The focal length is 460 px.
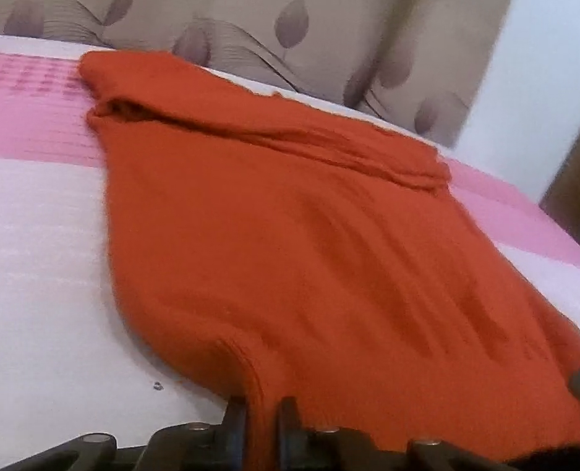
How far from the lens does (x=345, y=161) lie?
0.441 meters

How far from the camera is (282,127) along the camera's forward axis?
0.421 metres

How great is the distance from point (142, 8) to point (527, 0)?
27.26 inches

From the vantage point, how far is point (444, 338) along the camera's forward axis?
0.821 feet

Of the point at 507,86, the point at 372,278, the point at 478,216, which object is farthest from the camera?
the point at 507,86

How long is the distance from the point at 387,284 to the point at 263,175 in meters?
0.134

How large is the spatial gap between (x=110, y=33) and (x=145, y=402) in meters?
0.558

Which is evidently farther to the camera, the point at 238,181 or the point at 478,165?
the point at 478,165

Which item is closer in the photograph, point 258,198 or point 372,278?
point 372,278

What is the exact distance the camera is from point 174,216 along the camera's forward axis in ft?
0.836

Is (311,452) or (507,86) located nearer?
(311,452)

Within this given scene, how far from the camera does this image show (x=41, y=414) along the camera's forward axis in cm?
13.2

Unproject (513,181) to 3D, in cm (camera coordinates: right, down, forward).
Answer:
(53.4, -14.2, 100.9)

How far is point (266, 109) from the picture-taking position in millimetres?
452

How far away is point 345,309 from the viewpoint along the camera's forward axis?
0.240 m

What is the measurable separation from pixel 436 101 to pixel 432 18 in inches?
7.21

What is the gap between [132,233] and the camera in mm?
227

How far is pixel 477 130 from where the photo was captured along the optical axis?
884 mm

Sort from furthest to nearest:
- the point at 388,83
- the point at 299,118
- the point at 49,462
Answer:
the point at 388,83
the point at 299,118
the point at 49,462

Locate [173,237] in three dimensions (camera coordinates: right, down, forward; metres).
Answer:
(-0.061, 0.000, 0.238)

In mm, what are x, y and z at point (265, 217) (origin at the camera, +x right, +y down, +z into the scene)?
(-15, -11, 289)

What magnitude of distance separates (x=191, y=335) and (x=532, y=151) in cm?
103.4

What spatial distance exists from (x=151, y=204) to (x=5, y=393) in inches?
5.76
